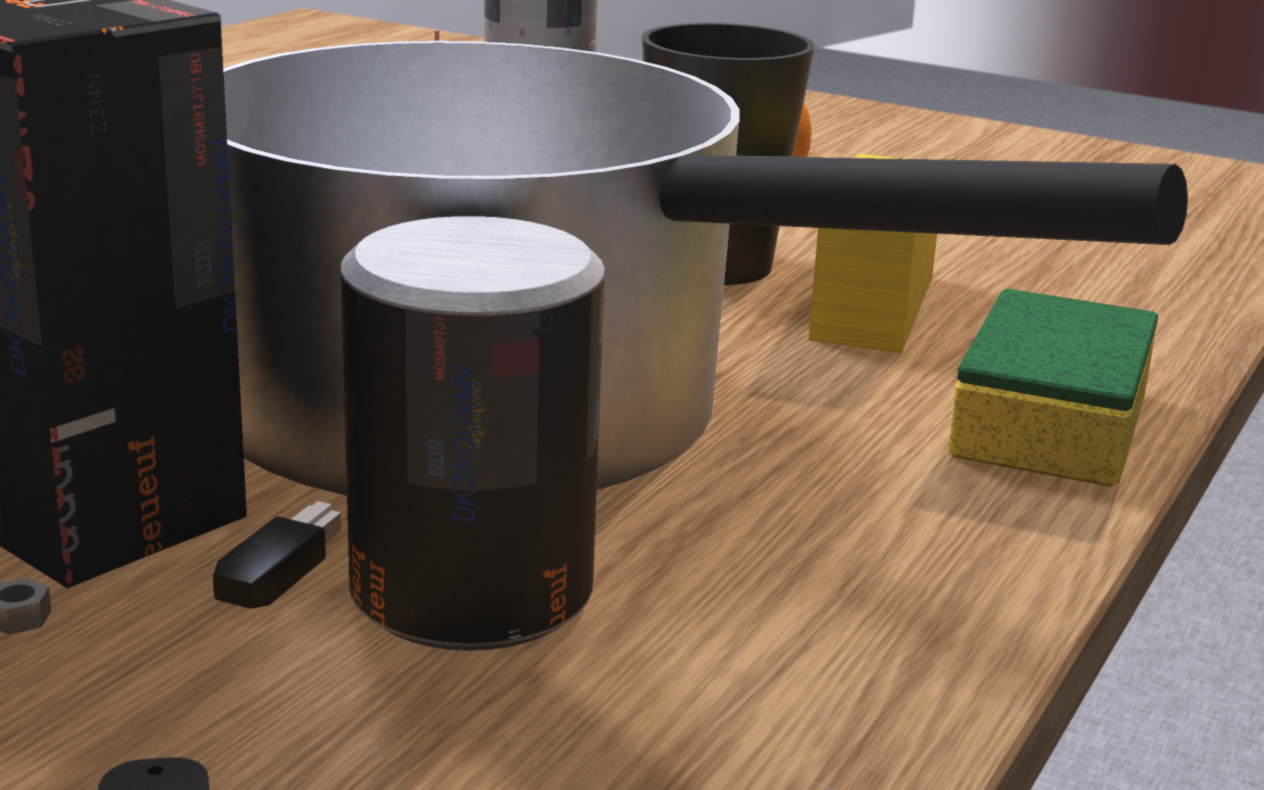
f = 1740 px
The pot located at <604, 208> — depth in cm? -> Around 55.8 cm.
Along the viewing direction, how far away is the plug located at <276, 557> in cm? -> Around 52.5 cm.
Estimate how far from the lens the sponge located at <1054, 386> is. I need it in cm. -> Around 61.4 cm.
Identify whichever of the nut located at <23, 605> and the point at <423, 46> lies farther from the camera. -> The point at <423, 46>.
Tell me the distance from the camera to the point at <391, 34>. I need it in cm. -> Around 127.4 cm.
Does the point at <1013, 100> or the point at <194, 601> sit farther from the camera? -> The point at <1013, 100>.
